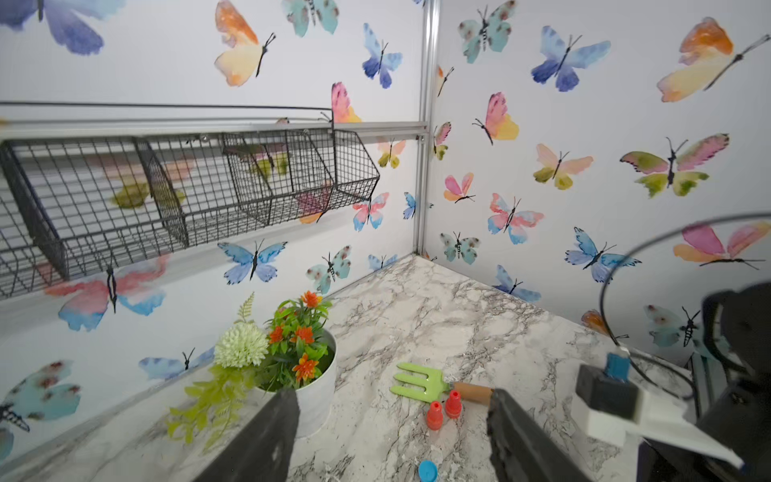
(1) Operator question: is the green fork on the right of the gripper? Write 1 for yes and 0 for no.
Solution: 1
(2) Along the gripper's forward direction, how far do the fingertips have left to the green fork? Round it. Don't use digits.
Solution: Twenty-four centimetres
